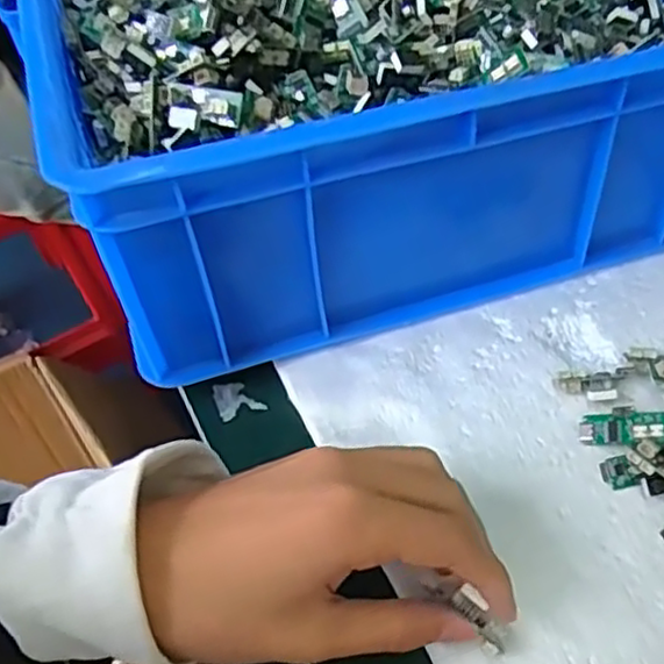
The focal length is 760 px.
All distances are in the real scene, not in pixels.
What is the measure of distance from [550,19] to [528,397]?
17.2 cm

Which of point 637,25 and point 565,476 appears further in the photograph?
point 637,25

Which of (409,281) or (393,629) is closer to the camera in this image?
(393,629)

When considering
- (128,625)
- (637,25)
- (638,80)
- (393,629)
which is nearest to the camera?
(128,625)

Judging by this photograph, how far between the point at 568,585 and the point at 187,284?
20.9cm

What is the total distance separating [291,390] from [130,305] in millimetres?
88

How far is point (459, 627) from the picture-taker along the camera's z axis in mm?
275

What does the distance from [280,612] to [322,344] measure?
16.7 cm

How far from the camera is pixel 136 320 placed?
35.4 cm

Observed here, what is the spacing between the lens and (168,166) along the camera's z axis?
29.3 centimetres

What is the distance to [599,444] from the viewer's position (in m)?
0.339

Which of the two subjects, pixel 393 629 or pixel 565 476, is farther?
pixel 565 476

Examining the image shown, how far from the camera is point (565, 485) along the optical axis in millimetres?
328

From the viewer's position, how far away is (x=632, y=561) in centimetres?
30.3

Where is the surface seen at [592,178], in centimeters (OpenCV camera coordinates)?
(13.1, -7.6, 37.3)

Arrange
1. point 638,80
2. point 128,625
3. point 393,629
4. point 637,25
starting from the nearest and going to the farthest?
point 128,625 < point 393,629 < point 638,80 < point 637,25

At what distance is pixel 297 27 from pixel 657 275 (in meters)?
0.231

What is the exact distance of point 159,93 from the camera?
0.332 meters

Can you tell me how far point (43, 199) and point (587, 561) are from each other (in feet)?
2.604

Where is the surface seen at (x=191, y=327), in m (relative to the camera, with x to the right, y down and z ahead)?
(-0.064, -0.001, 0.365)

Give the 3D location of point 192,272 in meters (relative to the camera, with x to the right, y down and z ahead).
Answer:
(-0.059, -0.025, 0.343)

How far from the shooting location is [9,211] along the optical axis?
0.936 m

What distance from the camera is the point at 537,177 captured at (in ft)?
1.235
